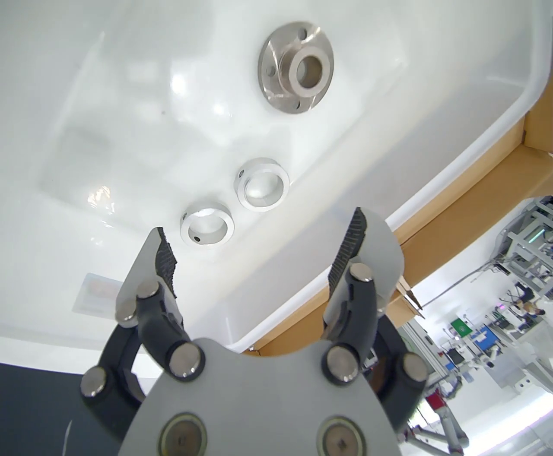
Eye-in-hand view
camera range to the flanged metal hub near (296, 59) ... 12.0 cm
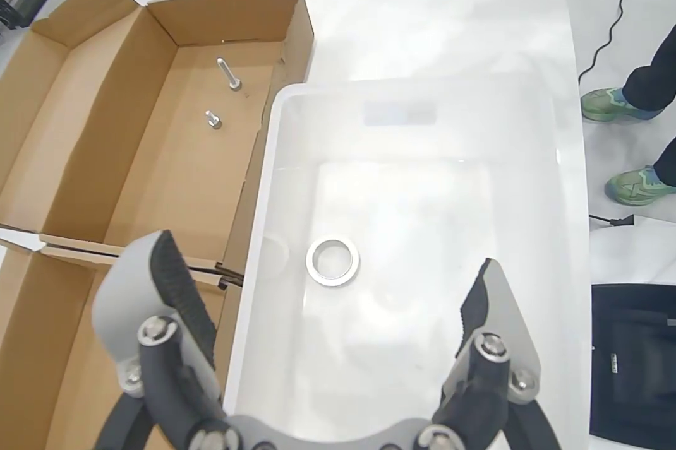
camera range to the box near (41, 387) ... 29.6 cm
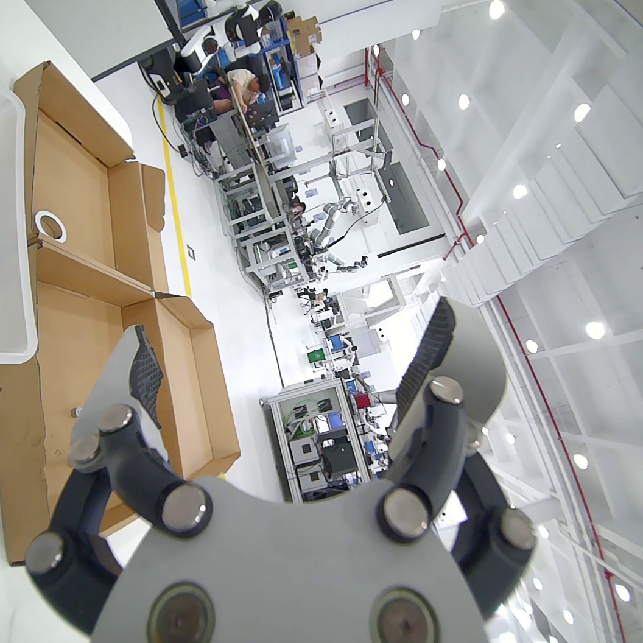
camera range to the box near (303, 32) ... 347.2 cm
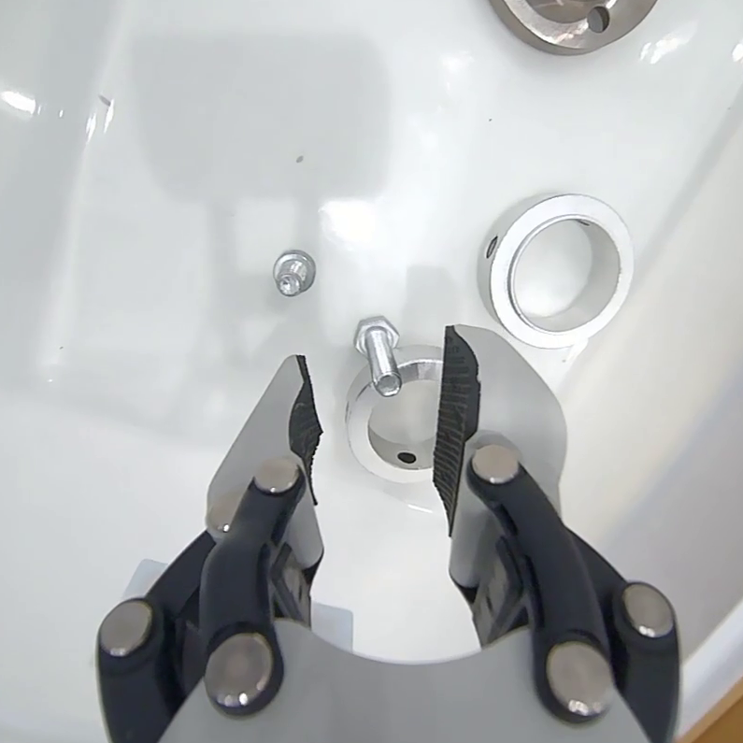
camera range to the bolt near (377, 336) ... 14.8 cm
